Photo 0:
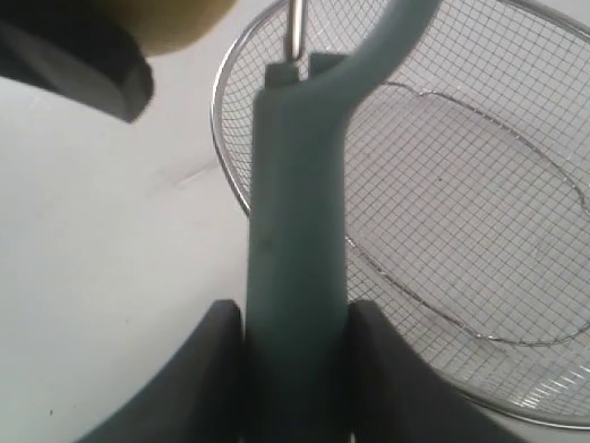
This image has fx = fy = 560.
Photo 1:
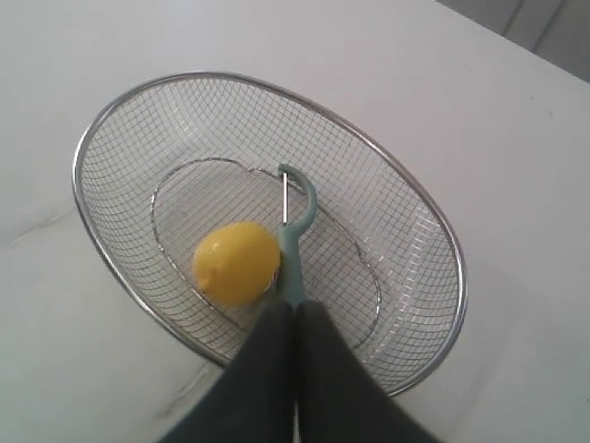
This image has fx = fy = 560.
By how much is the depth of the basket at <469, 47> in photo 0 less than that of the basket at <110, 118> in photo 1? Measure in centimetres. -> 7.3 centimeters
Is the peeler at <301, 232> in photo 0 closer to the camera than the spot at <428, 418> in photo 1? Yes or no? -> yes
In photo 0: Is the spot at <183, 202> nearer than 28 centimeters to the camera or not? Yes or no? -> no
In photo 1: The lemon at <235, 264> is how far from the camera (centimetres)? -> ~38.9 centimeters
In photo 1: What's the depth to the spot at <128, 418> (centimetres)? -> ~38.2 centimeters
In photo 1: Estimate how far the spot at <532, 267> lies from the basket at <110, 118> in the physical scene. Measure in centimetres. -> ~37.0 centimeters
